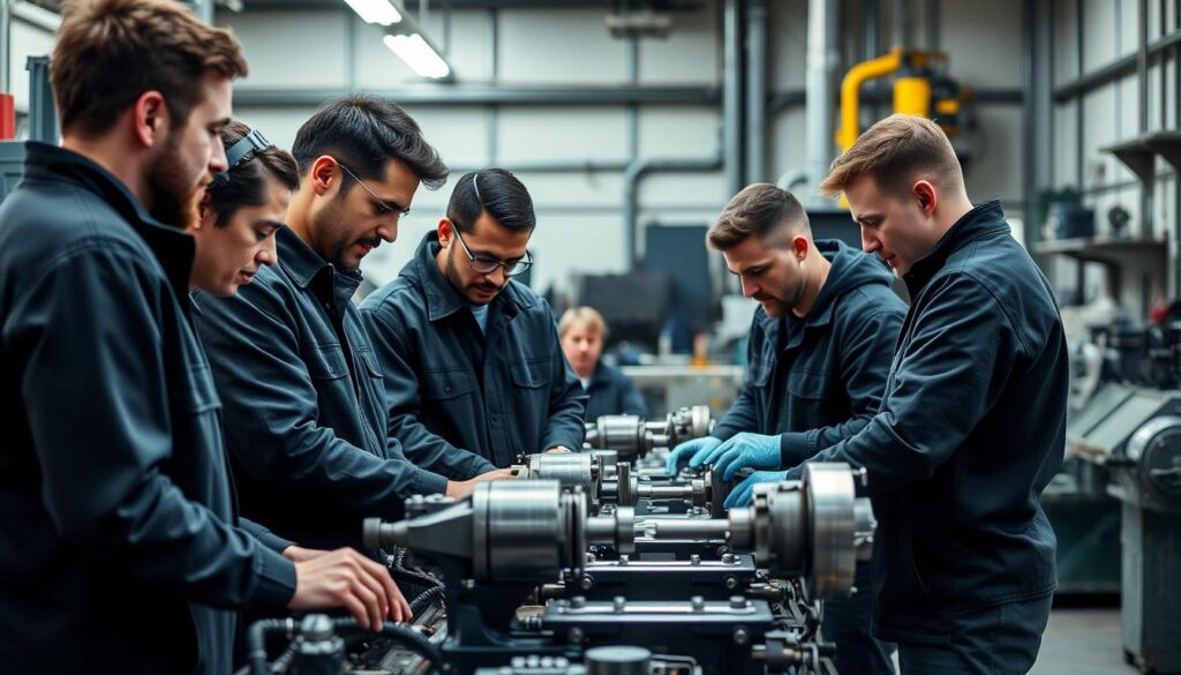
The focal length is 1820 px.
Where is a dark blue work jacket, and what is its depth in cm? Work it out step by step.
Position in the image: (968, 435)
Opposite edges: (939, 640), (992, 201)
Span in pixels = sqrt((992 - 939)^2 + (640 - 201)^2) = 442 px
Physical span: about 65.6 cm
Distance = focal length * physical span / span in pixels = 1820 * 65.6 / 442 = 270.1 cm
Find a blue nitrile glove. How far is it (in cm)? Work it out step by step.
Position in the image: (742, 455)
Opposite edges: (689, 465), (779, 448)
Span in pixels = sqrt((779 - 689)^2 + (465 - 448)^2) = 92 px
Physical span: about 15.4 cm
Distance = focal length * physical span / span in pixels = 1820 * 15.4 / 92 = 304.7 cm
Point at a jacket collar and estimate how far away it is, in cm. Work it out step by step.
Position in the image: (123, 204)
Opposite edges: (30, 141), (192, 268)
Span in pixels = sqrt((192 - 30)^2 + (268 - 141)^2) = 206 px
Physical span: about 23.7 cm
Distance = focal length * physical span / span in pixels = 1820 * 23.7 / 206 = 209.4 cm
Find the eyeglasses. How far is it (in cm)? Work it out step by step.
Position in the image: (491, 261)
Opposite edges: (454, 237), (524, 271)
Span in pixels = sqrt((524 - 454)^2 + (271 - 237)^2) = 78 px
Physical span: about 13.9 cm
Distance = focal length * physical span / span in pixels = 1820 * 13.9 / 78 = 324.3 cm
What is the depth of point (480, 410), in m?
3.406
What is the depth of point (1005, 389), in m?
2.701
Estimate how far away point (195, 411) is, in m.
2.160
